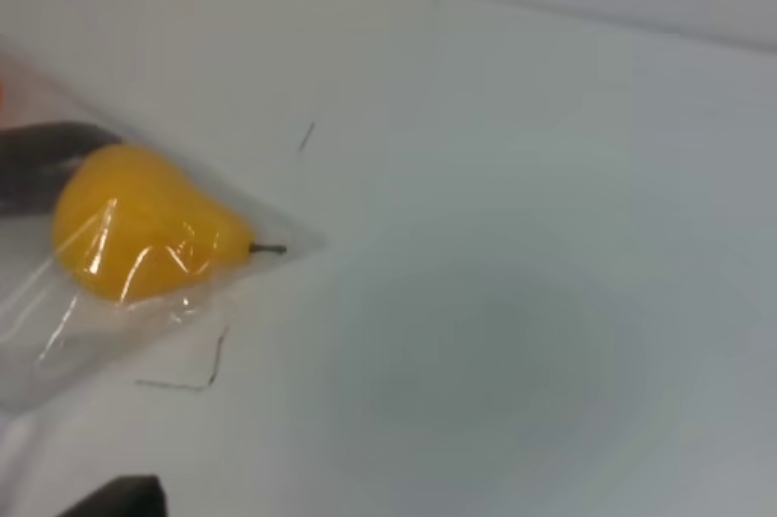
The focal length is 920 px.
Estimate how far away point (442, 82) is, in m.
0.624
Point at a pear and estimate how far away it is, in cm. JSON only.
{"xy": [128, 226], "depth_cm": 46.9}
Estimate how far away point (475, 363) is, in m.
0.480
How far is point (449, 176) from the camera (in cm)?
56.6
